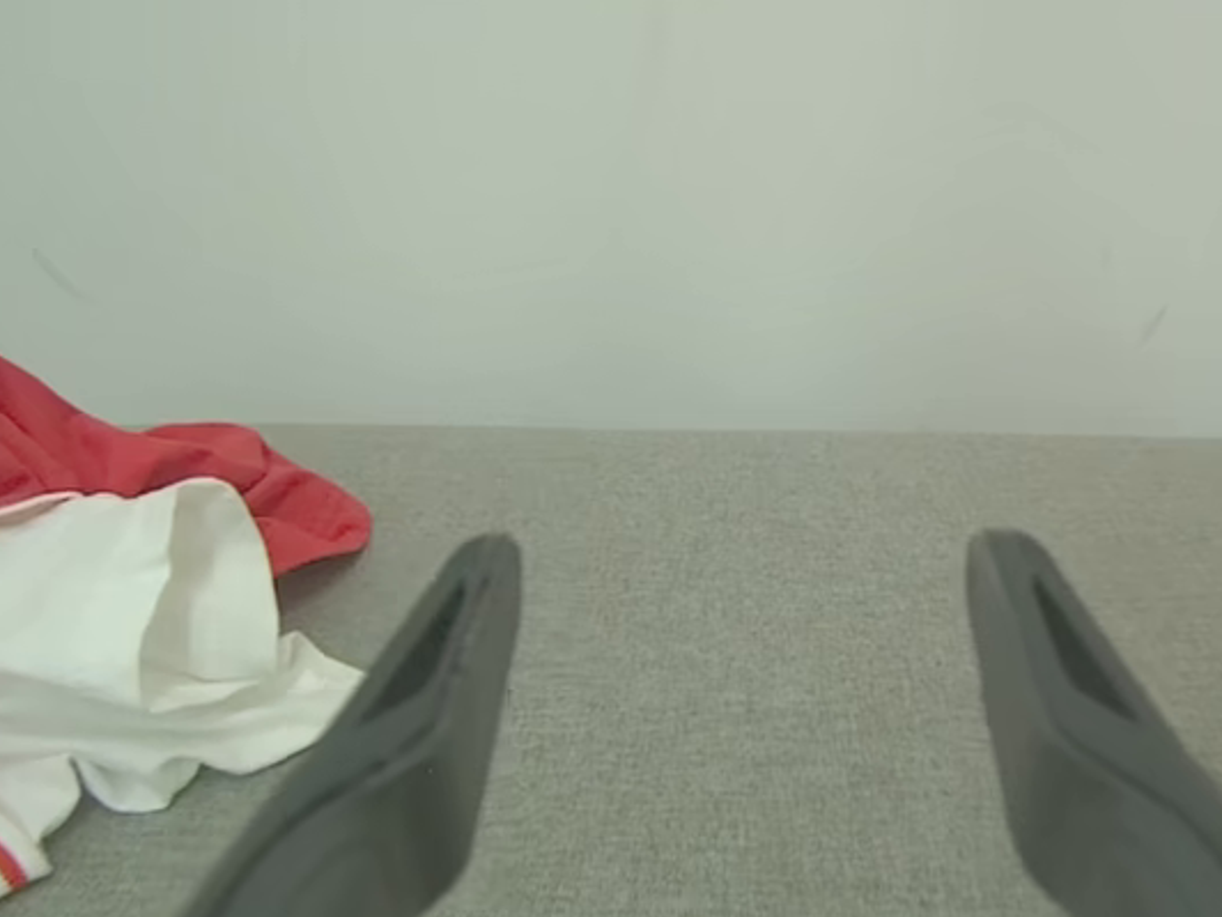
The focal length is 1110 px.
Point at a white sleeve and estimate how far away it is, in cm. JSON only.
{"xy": [49, 633], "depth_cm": 23.3}
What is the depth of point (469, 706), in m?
0.087
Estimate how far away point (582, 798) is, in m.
0.255
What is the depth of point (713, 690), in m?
0.288
